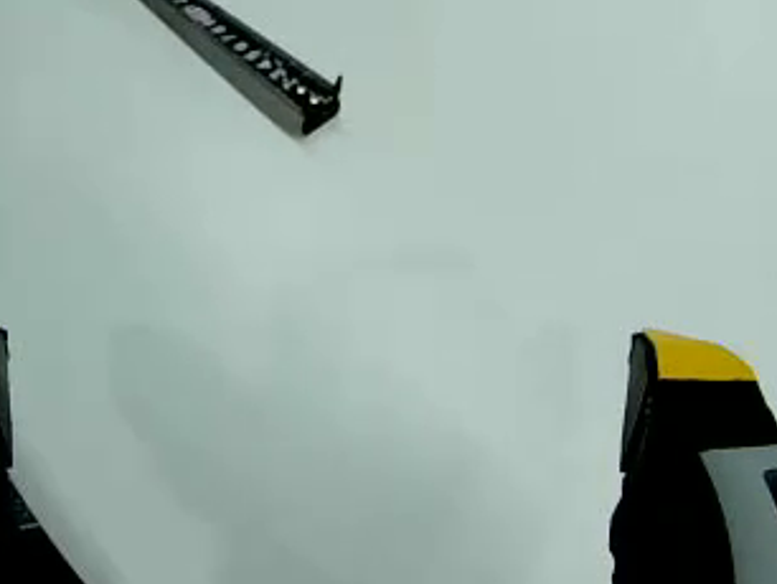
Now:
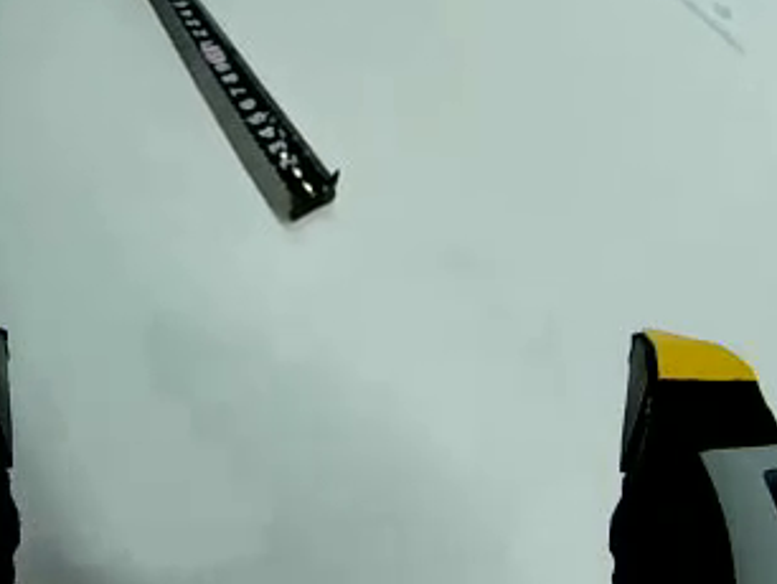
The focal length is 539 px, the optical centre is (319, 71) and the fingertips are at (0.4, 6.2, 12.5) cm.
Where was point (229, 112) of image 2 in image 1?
[222, 57]
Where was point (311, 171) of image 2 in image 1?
[313, 86]
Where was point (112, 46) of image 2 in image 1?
[96, 27]
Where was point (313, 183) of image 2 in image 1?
[318, 95]
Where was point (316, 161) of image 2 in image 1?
[316, 77]
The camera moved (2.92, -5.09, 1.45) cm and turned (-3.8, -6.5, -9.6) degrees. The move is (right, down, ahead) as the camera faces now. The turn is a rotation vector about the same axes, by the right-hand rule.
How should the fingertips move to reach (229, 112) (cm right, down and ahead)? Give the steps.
In image 1: (222, 57)
Lens distortion: small
Without the rotation = (222, 57) rotated by (3.8, 6.5, 9.6) degrees = (290, 11)
Disparity in y = 11 - 112 = -101 px
Pixels from centre = 11 - 71 = -60 px
Depth = (focal length × move down - pixels from centre × move ahead) / disparity = (539 × (-5.09) - (-60) × 1.45) / (-101) = (-2743.51 - (-87)) / (-101) = -2656.51 / (-101) = 26.3 cm
Right of the camera = (x - centre x) × depth / focal length = (229 - 319) × 26.3 / 539 = -4.4 cm
Down from the camera = (y - centre y) × depth / focal length = (112 - 71) × 26.3 / 539 = 2.0 cm
From the fingertips = (right, down, depth) - fingertips = (-4.4, 2.0, 26.3) - (0.4, 6.2, 12.5) = (-4.8, -4.2, 13.8) cm
If I closed now, would that point be between the fingertips? no
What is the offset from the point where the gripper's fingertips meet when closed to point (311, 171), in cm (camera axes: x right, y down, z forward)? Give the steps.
In image 1: (313, 86)
Lens distortion: small
Without the rotation = (313, 86) rotated by (3.8, 6.5, 9.6) degrees = (375, 54)
Disparity in y = 54 - 171 = -117 px
Pixels from centre = 54 - 71 = -17 px
Depth = (focal length × move down - pixels from centre × move ahead) / disparity = (539 × (-5.09) - (-17) × 1.45) / (-117) = (-2743.51 - (-24.65)) / (-117) = -2718.86 / (-117) = 23.2 cm
Right of the camera = (x - centre x) × depth / focal length = (311 - 319) × 23.2 / 539 = -0.3 cm
Down from the camera = (y - centre y) × depth / focal length = (171 - 71) × 23.2 / 539 = 4.3 cm
From the fingertips = (right, down, depth) - fingertips = (-0.3, 4.3, 23.2) - (0.4, 6.2, 12.5) = (-0.7, -1.9, 10.7) cm
If I closed now, would that point be between the fingertips? no
